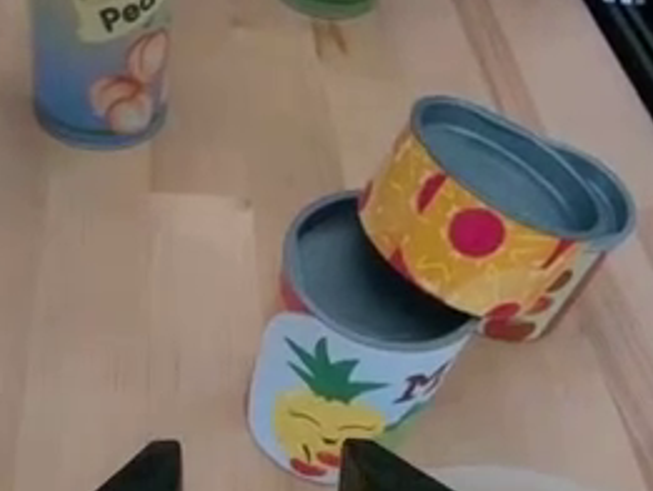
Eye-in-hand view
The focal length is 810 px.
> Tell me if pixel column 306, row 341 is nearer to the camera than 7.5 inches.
No.
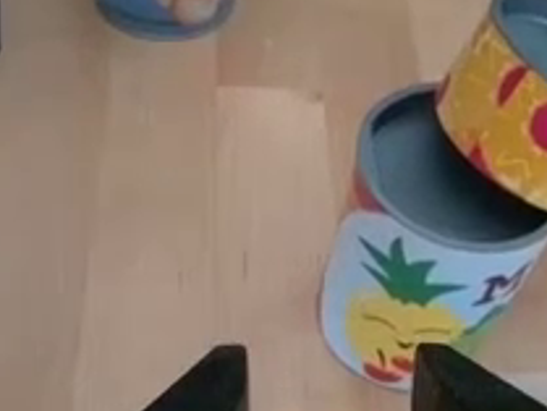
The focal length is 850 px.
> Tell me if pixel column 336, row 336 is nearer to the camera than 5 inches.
No.
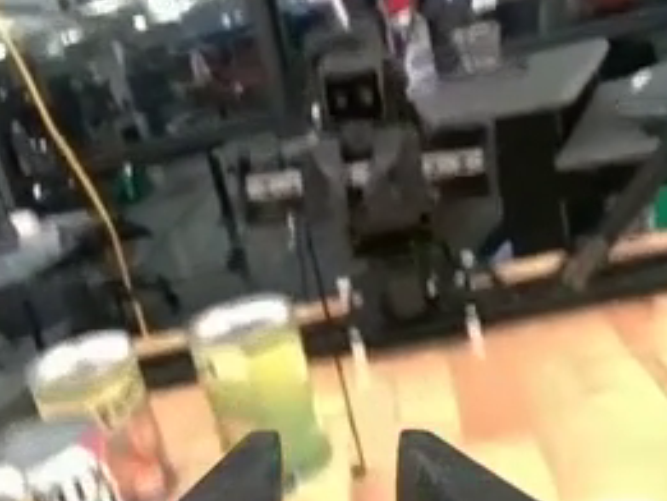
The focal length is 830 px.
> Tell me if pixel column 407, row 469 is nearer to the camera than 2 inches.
No.
